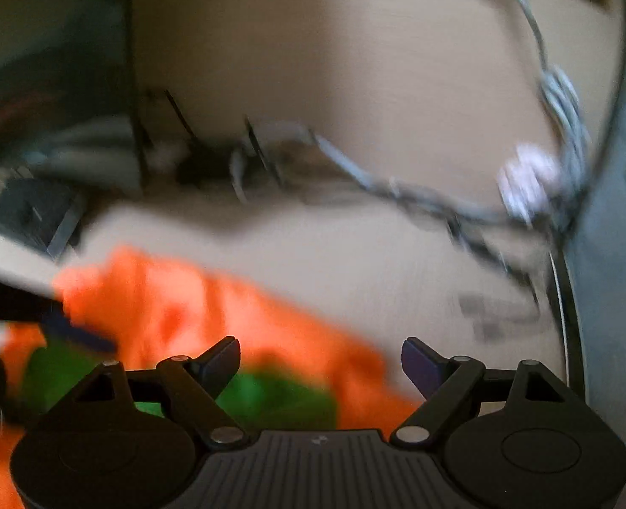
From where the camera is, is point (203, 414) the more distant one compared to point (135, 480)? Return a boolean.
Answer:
true
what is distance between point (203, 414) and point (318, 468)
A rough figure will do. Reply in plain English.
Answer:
Somewhere around 3 centimetres.
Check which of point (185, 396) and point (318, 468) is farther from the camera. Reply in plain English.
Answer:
The more distant is point (185, 396).
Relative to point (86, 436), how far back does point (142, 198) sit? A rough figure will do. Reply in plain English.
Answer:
Roughly 38 centimetres.
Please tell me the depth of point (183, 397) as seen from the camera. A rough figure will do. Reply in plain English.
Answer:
Looks like 8 centimetres.
